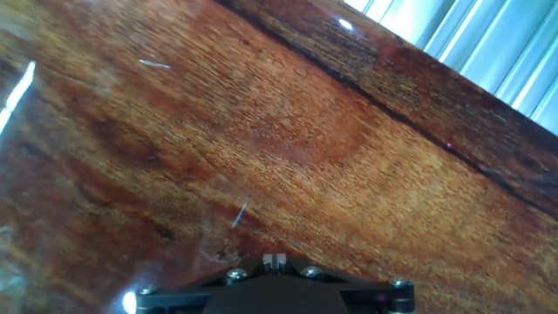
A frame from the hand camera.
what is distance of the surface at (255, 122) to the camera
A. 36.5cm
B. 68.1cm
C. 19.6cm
A. 36.5cm
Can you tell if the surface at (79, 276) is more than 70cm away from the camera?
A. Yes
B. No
B. No
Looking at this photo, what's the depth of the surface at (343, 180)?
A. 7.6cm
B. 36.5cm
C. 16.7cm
B. 36.5cm
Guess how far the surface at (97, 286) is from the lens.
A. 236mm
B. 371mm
B. 371mm
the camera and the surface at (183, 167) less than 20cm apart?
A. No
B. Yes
A. No
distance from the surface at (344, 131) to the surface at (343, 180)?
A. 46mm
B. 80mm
A. 46mm
